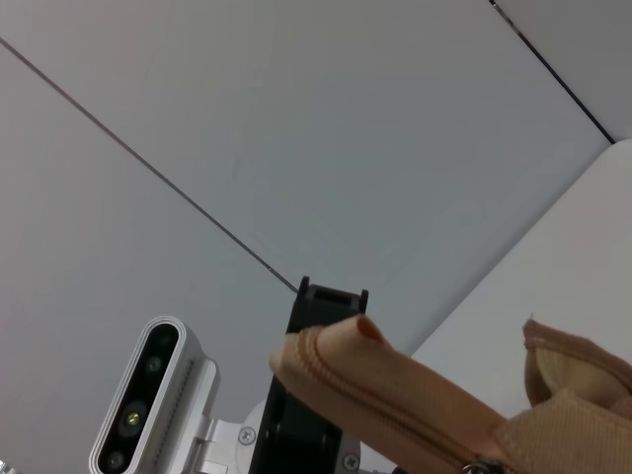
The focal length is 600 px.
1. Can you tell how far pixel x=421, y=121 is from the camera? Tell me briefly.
About 70.8cm from the camera.
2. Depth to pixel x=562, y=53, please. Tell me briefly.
67.9cm or so.
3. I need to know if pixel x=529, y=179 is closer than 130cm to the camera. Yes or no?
Yes.
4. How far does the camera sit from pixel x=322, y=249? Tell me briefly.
Close to 71.7cm.
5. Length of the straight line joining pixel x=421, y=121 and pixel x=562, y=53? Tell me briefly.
About 17.1cm.
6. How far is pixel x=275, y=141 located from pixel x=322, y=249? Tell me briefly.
I'd say 13.9cm.
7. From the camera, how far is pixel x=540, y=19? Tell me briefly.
Depth: 66.4cm.
